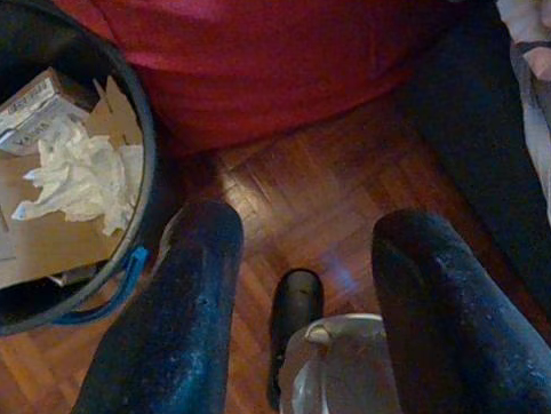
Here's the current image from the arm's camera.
[request] Please report the distance between the lens and the wood floor at x=306, y=182. In inches, please. A rough figure will do. Spell it out.
[reply] Twenty-six inches.
[request] how far away is the spot at pixel x=437, y=304 from the camera in this shot
In inches, please. A rough figure will do. Spell it out.
[reply] Three inches.
[request] distance camera the spot at pixel x=39, y=120
In inches, please. A rough figure will do. Spell it out.
[reply] Twenty inches.
